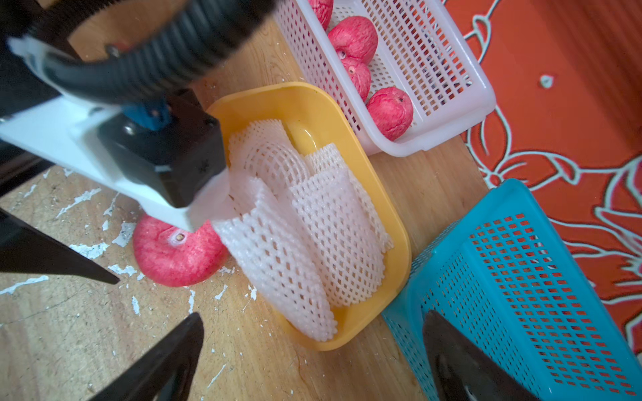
Q: Please give distance of the point at [265, 70] from the yellow tray near [313, 94]. I need it in centimeters.
A: The distance is about 11.0 centimetres.
Q: Which is farther from the spot the photo was taken from, the point at [533, 208] or the point at [402, 86]?
A: The point at [402, 86], by depth.
Q: Next: depth of the point at [265, 70] minus depth of the yellow tray near [313, 94]. I need it in centimeters.
A: Around 6.1 centimetres, I think.
Q: Which is further off, the point at [515, 149] or the point at [305, 121]?
A: Looks like the point at [515, 149].
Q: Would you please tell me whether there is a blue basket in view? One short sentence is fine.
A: Yes, there is a blue basket in view.
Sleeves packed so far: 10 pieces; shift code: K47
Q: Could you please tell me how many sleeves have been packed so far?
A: 10 pieces
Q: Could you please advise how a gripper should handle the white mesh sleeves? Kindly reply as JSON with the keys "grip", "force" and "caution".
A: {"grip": "pinch one sleeve by its edge or a raised fold", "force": "light", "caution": "lift slowly so that neighbouring sleeves do not come along and the mesh does not snag or tear"}
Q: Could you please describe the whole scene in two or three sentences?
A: Several plastic containers sit on a worn wooden surface, including a yellow one holding white mesh sleeves, a pale basket with round red objects, and a blue basket with perforated sides. Another round red object rests directly on the surface, beside part of a robot or gripper. An orange-red area with white line patterns fills the upper right.
